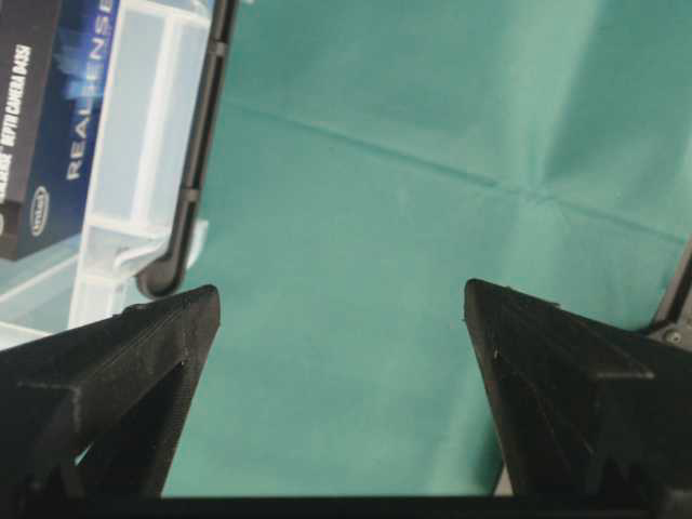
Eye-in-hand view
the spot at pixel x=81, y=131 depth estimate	12.1 in.
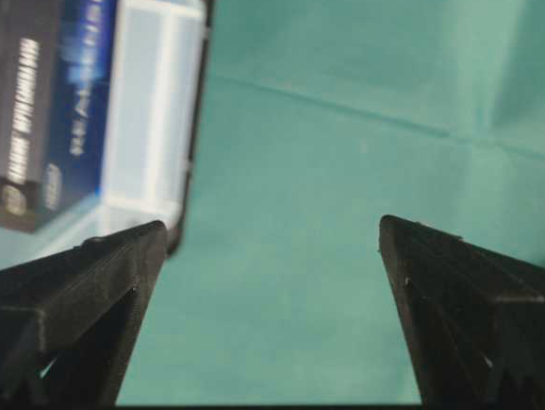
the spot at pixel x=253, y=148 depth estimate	15.1 in.
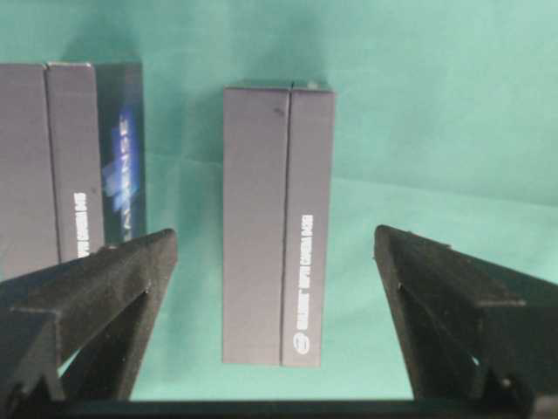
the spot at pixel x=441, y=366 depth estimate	4.8 in.
